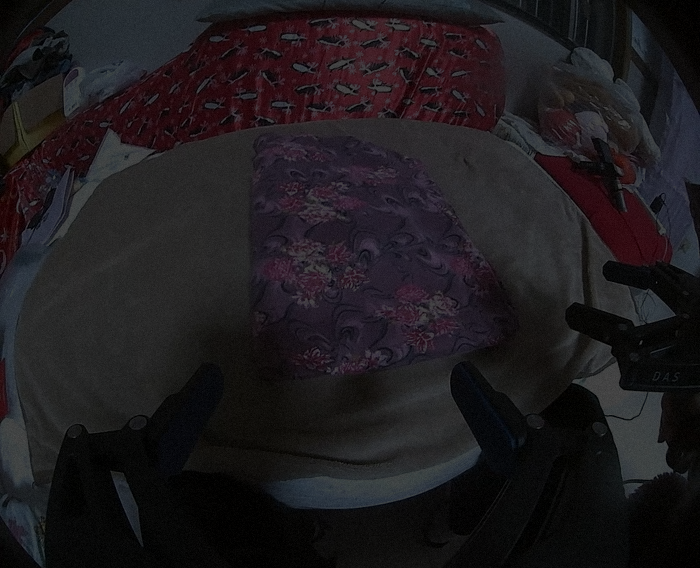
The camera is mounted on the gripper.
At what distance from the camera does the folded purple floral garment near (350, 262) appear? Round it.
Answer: Depth: 23 centimetres.
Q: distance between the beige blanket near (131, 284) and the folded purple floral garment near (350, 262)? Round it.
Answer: Around 25 centimetres.
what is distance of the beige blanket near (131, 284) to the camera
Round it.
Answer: It's 24 centimetres away.
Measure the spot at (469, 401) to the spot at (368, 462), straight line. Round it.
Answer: Roughly 13 centimetres.
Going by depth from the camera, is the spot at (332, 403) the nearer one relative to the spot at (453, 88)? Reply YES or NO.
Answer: YES.
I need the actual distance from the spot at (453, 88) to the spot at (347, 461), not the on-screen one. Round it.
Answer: Somewhere around 74 centimetres.
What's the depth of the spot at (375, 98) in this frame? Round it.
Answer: 51 centimetres or so.
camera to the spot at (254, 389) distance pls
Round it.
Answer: Roughly 19 centimetres from the viewpoint.
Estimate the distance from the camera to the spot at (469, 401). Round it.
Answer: It's roughly 9 centimetres from the lens.
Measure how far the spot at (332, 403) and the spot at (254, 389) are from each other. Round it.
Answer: Close to 6 centimetres.
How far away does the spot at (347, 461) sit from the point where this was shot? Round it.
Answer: Roughly 17 centimetres from the viewpoint.
